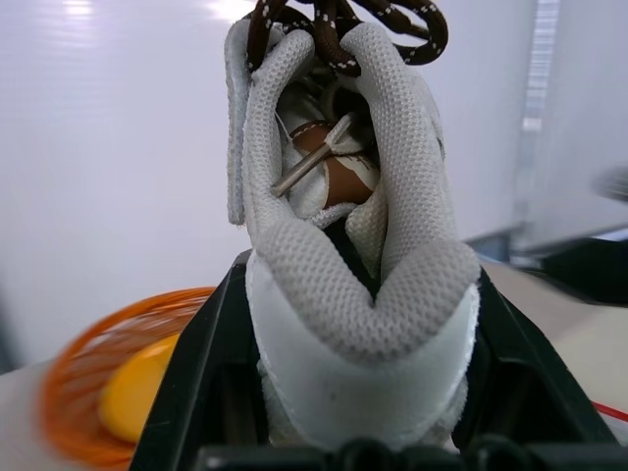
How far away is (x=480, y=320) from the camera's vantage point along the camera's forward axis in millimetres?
65

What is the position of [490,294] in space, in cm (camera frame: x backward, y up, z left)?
(-7.1, -1.1, -3.3)

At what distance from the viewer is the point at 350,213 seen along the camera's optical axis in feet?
0.278

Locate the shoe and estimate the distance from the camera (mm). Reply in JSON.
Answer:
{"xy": [358, 293], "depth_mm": 60}

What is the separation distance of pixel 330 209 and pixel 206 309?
0.033m

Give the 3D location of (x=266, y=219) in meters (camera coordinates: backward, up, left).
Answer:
(-0.076, 0.003, 0.009)

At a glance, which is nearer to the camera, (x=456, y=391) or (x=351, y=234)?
(x=456, y=391)

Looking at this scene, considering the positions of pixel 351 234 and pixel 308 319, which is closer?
pixel 308 319

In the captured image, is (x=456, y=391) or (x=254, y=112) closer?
(x=456, y=391)

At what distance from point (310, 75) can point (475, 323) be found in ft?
0.221

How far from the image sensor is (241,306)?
69 millimetres

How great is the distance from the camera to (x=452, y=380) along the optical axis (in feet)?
0.201

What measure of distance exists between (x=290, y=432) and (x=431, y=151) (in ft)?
0.183

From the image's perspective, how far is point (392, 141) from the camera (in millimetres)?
76

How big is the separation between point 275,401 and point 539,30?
3.337 ft

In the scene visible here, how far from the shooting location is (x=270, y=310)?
0.060m

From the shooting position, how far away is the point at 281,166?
87 mm

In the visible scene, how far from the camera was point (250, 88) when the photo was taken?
0.289 ft
